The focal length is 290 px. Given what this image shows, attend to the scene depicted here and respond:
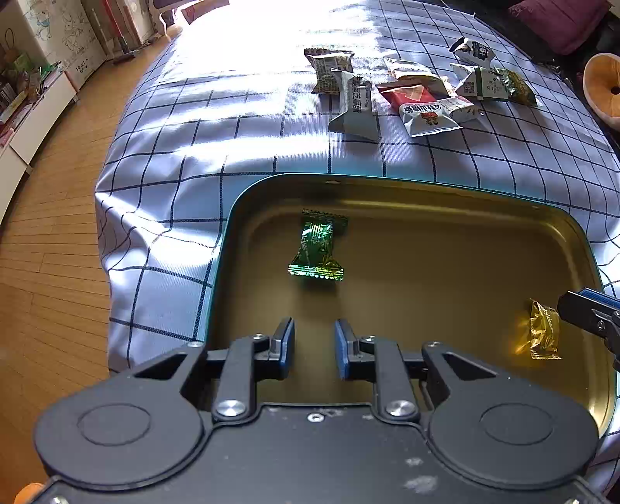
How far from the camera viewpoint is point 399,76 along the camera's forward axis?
23.7 centimetres

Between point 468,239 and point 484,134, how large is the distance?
0.387ft

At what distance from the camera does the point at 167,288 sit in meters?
0.16

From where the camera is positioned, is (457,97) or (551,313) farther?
(457,97)

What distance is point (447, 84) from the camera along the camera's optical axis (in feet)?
0.83

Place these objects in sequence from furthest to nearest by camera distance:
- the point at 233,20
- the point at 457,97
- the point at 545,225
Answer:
the point at 233,20, the point at 457,97, the point at 545,225

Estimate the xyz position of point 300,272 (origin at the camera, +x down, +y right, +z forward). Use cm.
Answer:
(1.0, -1.1, 17.4)

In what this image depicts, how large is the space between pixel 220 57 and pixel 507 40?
1.559ft

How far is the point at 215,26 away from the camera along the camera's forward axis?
332 millimetres

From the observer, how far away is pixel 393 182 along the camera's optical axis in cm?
19.3

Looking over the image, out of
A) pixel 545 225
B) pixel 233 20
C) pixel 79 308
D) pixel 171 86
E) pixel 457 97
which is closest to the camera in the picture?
pixel 545 225

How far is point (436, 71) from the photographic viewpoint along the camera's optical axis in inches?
10.67

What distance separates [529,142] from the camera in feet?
0.75

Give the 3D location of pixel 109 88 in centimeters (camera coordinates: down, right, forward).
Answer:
(-119.9, -149.9, 141.1)

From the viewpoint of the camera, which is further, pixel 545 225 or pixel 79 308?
pixel 79 308

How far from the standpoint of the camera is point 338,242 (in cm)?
19.9

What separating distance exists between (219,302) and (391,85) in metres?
0.24

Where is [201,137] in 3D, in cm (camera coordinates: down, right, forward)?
(-10.7, -10.6, 23.2)

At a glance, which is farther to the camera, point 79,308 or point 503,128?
point 79,308

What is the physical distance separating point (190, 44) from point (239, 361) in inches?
17.46

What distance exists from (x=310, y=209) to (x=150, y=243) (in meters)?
0.11

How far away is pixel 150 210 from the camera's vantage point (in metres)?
0.21

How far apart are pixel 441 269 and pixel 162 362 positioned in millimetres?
180
